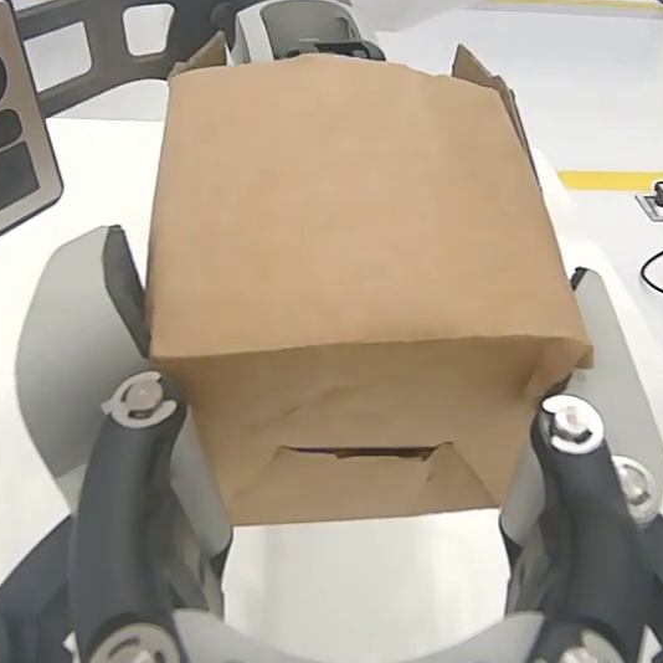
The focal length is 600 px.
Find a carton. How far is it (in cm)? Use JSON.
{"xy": [349, 169], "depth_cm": 12.0}
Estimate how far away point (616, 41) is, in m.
2.550
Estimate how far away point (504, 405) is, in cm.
11.2
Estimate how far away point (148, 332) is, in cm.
10.1
